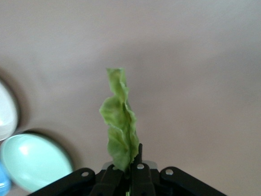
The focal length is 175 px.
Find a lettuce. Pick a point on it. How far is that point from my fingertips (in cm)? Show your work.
Where the fingertips would meet: at (132, 152), depth ≈ 16.4 cm
Lettuce: at (118, 124), depth ≈ 11.4 cm
Ahead = object depth - fingertip depth = 11.4 - 16.4 = -5.0 cm
Right of the fingertips ≈ -0.6 cm
Down from the fingertips ≈ -3.6 cm
Total distance = sqrt(ahead^2 + right^2 + down^2) = sqrt((-5.0)^2 + (-0.6)^2 + (-3.6)^2) = 6.2 cm
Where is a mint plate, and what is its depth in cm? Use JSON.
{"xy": [35, 160], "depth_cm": 45.2}
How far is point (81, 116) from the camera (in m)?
0.394
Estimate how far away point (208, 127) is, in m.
0.344
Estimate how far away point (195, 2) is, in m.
0.274
